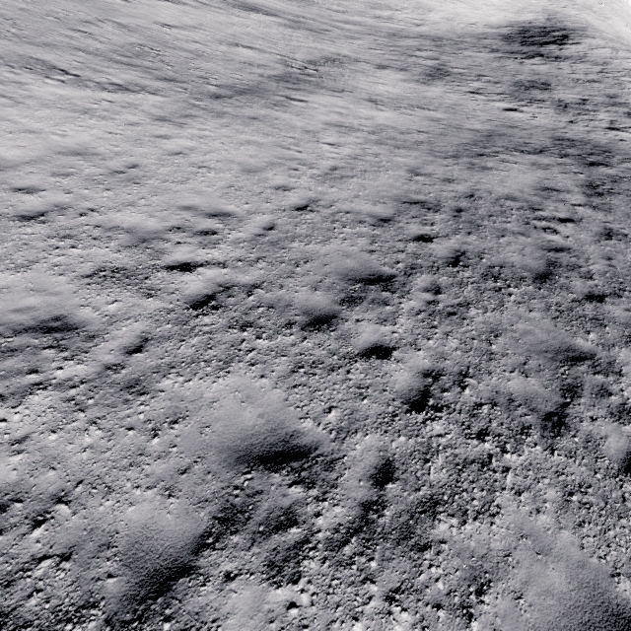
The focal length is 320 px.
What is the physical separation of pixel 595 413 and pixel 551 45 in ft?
166

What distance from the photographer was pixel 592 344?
248 inches

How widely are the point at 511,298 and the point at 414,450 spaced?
14.8 feet

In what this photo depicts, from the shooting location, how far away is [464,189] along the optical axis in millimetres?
10523

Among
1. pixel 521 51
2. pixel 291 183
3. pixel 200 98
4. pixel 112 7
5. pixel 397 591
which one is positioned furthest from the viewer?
pixel 521 51

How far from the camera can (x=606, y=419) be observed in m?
5.17

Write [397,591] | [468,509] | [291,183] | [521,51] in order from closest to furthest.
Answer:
[397,591] < [468,509] < [291,183] < [521,51]

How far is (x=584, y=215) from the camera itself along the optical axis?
33.7ft

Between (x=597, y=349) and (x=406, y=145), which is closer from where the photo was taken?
(x=597, y=349)

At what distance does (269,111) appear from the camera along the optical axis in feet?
40.8

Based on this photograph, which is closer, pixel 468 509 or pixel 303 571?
pixel 303 571

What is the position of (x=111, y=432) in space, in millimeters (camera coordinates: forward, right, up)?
(4082, -2634, -1512)

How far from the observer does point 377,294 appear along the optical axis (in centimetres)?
652

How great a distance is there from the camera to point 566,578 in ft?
12.0

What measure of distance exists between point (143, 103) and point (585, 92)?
30.0 m

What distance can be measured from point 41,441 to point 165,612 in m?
2.50

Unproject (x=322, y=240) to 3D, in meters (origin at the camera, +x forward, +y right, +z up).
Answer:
(7.57, 0.18, 1.81)

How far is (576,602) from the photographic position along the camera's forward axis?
138 inches

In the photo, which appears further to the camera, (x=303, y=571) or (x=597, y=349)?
(x=597, y=349)

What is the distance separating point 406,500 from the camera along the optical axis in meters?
3.98

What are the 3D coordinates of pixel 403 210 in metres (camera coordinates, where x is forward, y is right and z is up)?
(9.05, 2.53, 3.01)

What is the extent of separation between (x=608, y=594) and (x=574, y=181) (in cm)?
1356

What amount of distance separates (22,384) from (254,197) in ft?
20.4
